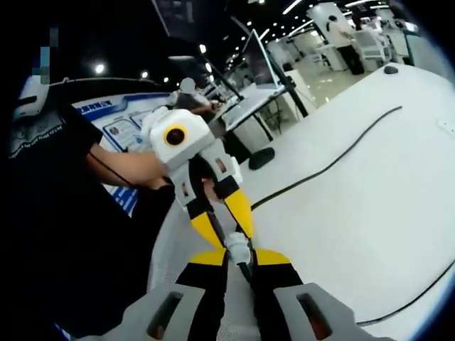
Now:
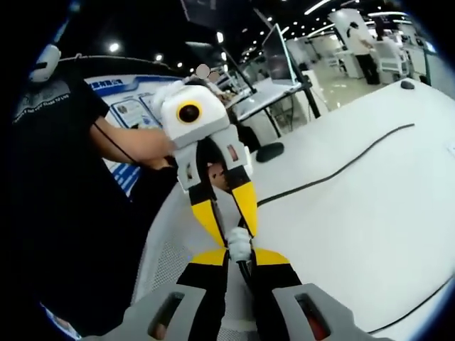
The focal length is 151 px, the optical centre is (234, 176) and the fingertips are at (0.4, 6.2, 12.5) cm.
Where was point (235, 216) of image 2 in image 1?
[232, 223]
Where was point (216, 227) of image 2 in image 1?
[215, 237]
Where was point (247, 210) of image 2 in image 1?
[241, 215]
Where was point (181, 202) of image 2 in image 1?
[181, 217]
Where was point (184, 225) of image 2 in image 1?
[186, 239]
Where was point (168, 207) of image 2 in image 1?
[169, 223]
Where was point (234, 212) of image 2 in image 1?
[230, 220]
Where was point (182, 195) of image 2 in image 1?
[181, 211]
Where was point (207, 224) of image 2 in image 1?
[208, 236]
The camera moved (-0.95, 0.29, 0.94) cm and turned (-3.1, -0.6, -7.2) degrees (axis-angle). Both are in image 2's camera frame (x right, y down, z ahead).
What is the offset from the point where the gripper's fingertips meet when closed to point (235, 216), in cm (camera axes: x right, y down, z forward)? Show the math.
Same point in image 1: (232, 223)
Lens distortion: small
Without the rotation = (232, 223) rotated by (3.1, 0.6, 7.2) degrees = (228, 214)
Parallax in x = 228 - 235 = -7 px, too small to triangulate
Depth ≈ 34.2 cm
Right of the camera ≈ 0.3 cm
Down from the camera ≈ 9.2 cm
From the fingertips = (right, down, depth) - fingertips = (0.3, 9.2, 34.2) - (0.4, 6.2, 12.5) = (-0.1, 3.0, 21.7) cm
Between the fingers? no
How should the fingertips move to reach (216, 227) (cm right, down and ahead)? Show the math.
Same point in image 1: (215, 237)
Lens distortion: small
Without the rotation = (215, 237) rotated by (3.1, 0.6, 7.2) degrees = (210, 225)
Parallax in x = 210 - 216 = -6 px, too small to triangulate
Depth ≈ 14.3 cm
Right of the camera ≈ -1.8 cm
Down from the camera ≈ 5.1 cm
From the fingertips = (right, down, depth) - fingertips = (-1.8, 5.1, 14.3) - (0.4, 6.2, 12.5) = (-2.2, -1.1, 1.8) cm
Between the fingers? no
